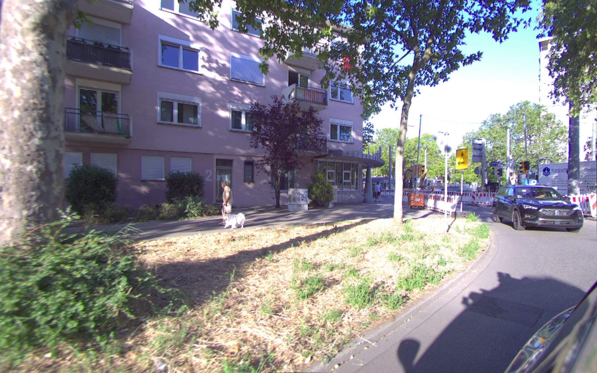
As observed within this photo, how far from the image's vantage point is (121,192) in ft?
47.9

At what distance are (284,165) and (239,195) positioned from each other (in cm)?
314

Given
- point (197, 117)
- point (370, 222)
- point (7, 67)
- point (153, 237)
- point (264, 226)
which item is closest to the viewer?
point (7, 67)

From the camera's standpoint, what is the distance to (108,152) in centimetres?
1439

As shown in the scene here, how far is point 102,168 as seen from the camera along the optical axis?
12.4 m

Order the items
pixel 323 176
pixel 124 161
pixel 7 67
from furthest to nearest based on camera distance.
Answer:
1. pixel 323 176
2. pixel 124 161
3. pixel 7 67

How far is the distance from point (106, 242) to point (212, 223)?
4.05m

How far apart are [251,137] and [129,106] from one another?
635cm

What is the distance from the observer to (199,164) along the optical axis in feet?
54.1

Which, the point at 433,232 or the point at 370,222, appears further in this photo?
the point at 370,222

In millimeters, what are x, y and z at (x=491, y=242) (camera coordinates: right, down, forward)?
(4946, 1455, 7766)

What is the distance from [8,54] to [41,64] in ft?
0.75

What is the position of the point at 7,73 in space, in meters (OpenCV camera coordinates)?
(-2.47, -0.91, 2.65)

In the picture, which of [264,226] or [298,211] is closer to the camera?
[264,226]

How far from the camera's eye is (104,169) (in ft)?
46.6

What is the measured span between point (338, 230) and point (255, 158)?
10.3 metres

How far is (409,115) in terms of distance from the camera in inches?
408

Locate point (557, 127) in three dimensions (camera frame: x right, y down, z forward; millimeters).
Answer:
(48983, -9897, 57462)

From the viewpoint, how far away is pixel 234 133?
57.3 ft

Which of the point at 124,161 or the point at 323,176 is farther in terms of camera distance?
the point at 323,176

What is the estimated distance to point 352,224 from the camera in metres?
10.2

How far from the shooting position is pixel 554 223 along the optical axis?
10.4 m

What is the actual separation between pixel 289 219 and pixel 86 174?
26.3 ft
